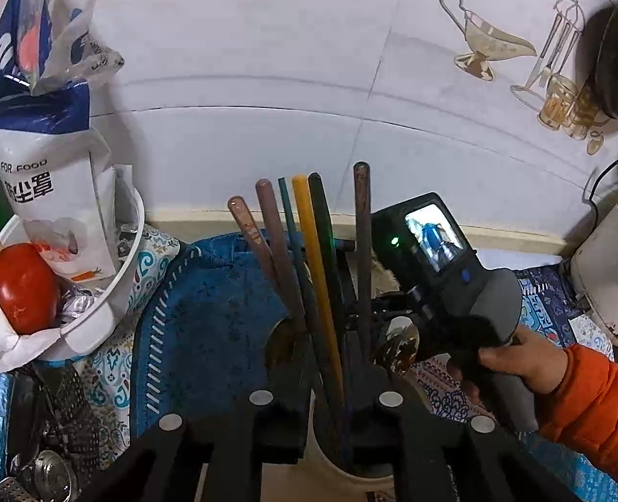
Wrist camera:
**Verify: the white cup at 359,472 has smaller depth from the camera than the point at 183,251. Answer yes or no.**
Yes

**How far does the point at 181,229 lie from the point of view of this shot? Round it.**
About 0.33 metres

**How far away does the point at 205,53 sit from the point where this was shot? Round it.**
About 0.20 metres

